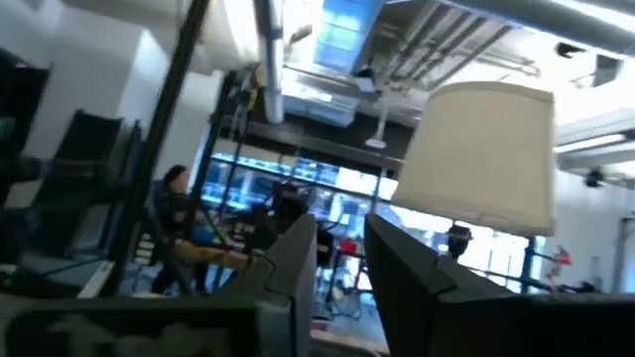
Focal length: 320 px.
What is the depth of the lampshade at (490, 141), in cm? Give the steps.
True size ~ 22.6 cm
Endpoints: (471, 223), (505, 84)
Size in the image = sqrt((505 - 471)**2 + (223 - 84)**2) = 143 px
Distance from the camera = focal length * true size / size in the image = 320 * 22.6 / 143 = 50.6 cm
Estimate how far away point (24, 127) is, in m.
3.289
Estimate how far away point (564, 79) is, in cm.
333.2
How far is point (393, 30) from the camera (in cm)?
338.7
